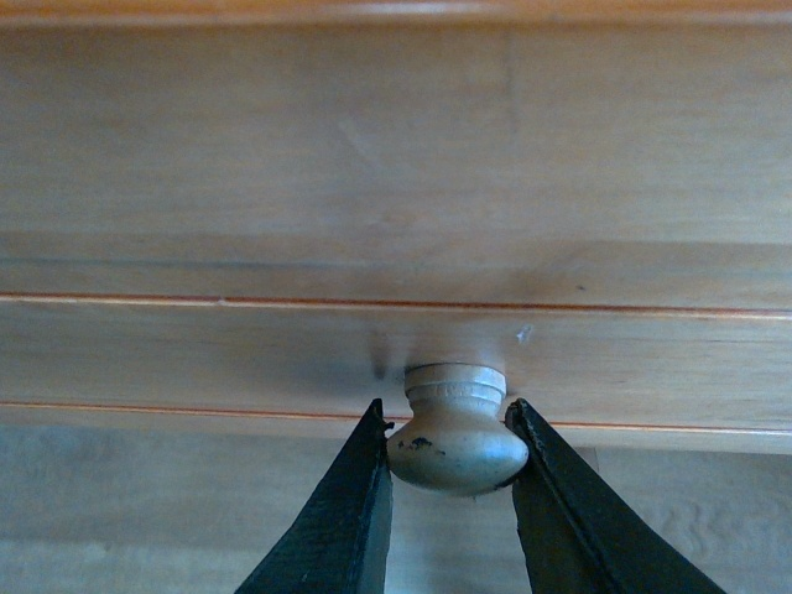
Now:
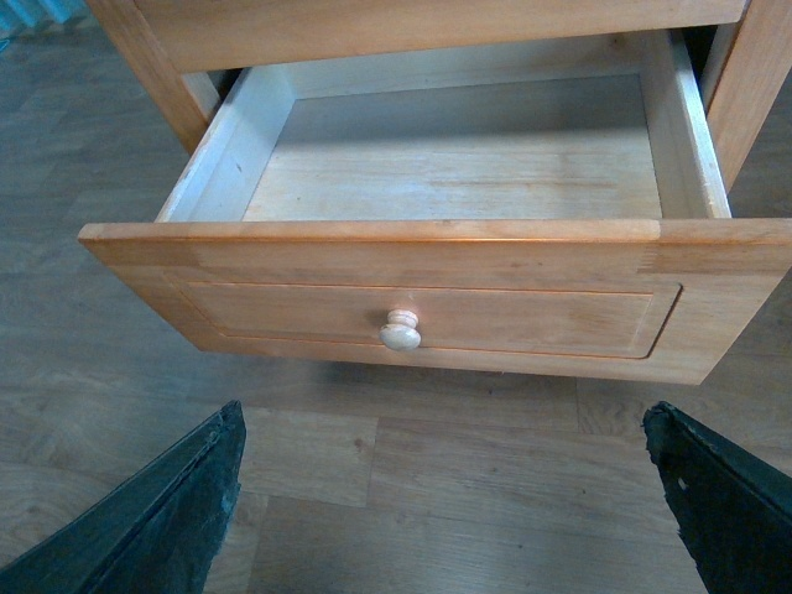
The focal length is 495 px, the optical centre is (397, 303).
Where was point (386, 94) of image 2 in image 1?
out of view
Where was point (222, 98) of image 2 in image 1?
out of view
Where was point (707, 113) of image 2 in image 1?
out of view
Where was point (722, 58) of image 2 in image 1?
out of view
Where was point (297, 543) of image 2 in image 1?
out of view
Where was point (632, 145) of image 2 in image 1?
out of view
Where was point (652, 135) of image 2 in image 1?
out of view
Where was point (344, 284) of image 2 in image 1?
out of view
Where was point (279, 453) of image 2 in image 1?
out of view
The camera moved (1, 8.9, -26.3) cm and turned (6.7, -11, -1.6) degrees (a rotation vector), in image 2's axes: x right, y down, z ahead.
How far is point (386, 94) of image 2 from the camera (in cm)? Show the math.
In image 1: out of view, so can't triangulate
Depth by eye ≈ 48.2 cm
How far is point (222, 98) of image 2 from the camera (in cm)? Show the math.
In image 1: out of view, so can't triangulate
Depth by eye ≈ 40.9 cm
